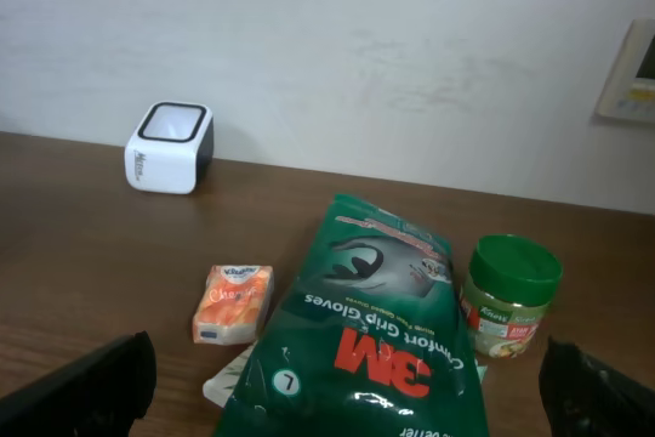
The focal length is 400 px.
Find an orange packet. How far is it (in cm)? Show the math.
Location: (229, 315)
Edge pixels: (199, 305), (267, 305)
Size in pixels = 267 - 199 = 68 px
Actual size ≈ 5.4 cm
Distance from the camera = focal length · actual size / size in pixels = 400 · 5.4 / 68 = 31.8 cm
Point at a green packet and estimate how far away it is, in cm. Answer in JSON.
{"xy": [359, 369], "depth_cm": 21.9}
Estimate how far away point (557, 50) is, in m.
0.517
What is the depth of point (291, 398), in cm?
19.7
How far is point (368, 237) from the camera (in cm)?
34.8
